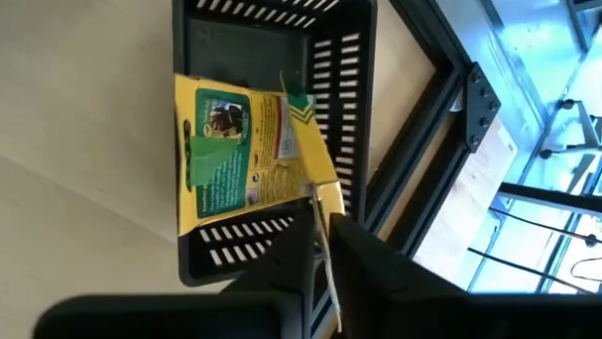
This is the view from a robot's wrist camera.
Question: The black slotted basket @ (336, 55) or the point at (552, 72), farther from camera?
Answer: the point at (552, 72)

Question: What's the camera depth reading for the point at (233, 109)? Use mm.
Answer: around 160 mm

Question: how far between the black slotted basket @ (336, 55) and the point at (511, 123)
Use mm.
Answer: around 2061 mm

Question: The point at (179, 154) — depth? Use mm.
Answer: around 135 mm

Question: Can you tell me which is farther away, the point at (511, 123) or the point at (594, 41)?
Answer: the point at (594, 41)

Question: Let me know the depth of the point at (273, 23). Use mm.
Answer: around 204 mm

